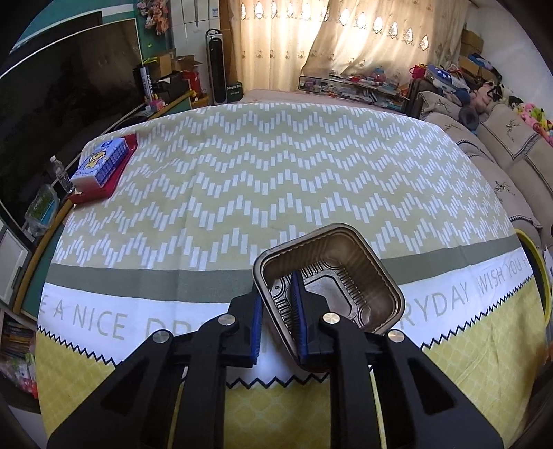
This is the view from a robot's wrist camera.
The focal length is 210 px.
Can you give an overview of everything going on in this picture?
A black gripper reaches in from the bottom of the view around a brown basket-like container, above a table covered with a patterned cloth. A blue and white box sits in a red holder near the table's left edge. Around the table are a large dark screen, a beige sofa, curtains and assorted household clutter.
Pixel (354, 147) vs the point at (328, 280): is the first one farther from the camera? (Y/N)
Y.
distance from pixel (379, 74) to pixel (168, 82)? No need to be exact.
228 cm.
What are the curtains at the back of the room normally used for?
They are normally used to cover a window and block light or give privacy.
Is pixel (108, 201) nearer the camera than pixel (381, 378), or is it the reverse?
Pixel (381, 378).
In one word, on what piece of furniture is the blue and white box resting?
Table
